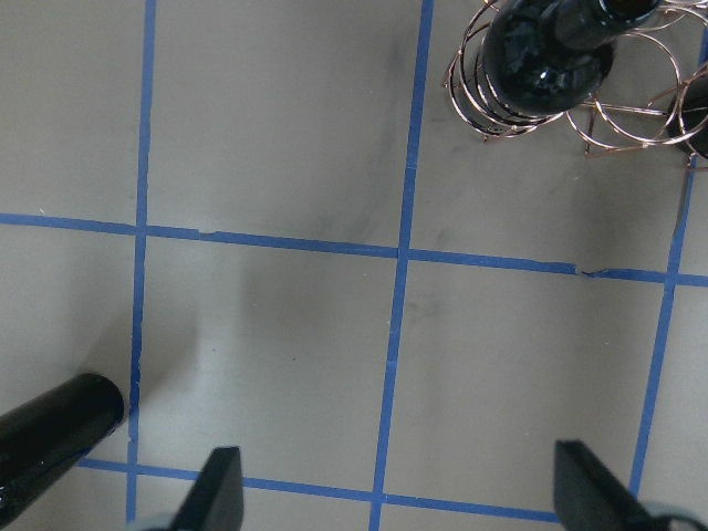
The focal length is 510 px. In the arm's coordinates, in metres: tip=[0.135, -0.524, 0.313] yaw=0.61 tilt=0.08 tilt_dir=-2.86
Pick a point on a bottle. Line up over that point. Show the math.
Bottle: pixel (52, 430)
Going straight down, the gripper lands at: (394, 305)
Offset right in the picture ≈ -0.268 m
Offset up in the picture ≈ -0.083 m
Picture right, in the arm's axes = (cos(yaw), sin(yaw)) = (cos(0.61), sin(0.61)) = (0.820, 0.573)
Picture up, in the arm's axes = (-sin(yaw), cos(yaw)) = (-0.573, 0.820)
Move = offset right × picture right + offset up × picture up = -0.268 × (0.820, 0.573) + (-0.083) × (-0.573, 0.820) = (-0.172, -0.222) m
New position = tip + move = (0.135, -0.524) + (-0.172, -0.222) = (-0.037, -0.746) m
Length of the move = √((-0.172)² + (-0.222)²) = 0.281 m
Lined up before the move (within 0.02 m)? 0.281 ≥ 0.02, so no
